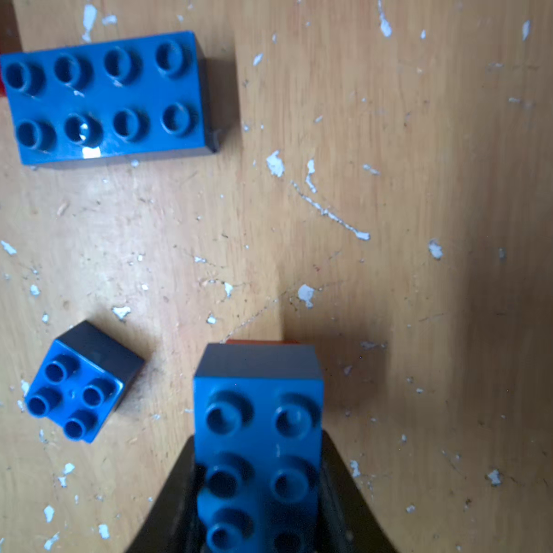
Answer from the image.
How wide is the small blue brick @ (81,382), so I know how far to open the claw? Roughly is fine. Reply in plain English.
Something like 3cm.
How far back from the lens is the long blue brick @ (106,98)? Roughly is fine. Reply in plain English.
Approximately 10cm.
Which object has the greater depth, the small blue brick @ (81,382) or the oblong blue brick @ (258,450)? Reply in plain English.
The small blue brick.
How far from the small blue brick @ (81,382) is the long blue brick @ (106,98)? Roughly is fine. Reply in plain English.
Close to 10cm.
